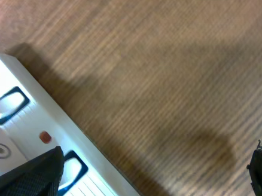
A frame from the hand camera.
- How much lateral travel brings the tool tip in line with the strip @ (x=3, y=124) (cm)? Round it.
- 9 cm to the left
- Where does the rocker switch @ (x=8, y=102) sit laterally compared with the fingertips (cm)? Round it.
- 9 cm to the left
- Going 4 cm along the direction the fingers point: short of the strip @ (x=3, y=124) still?
- no
- find the forward offset of the rocker switch @ (x=8, y=102) from the fingertips along the approach axis
[cm] Round it.
- 3 cm
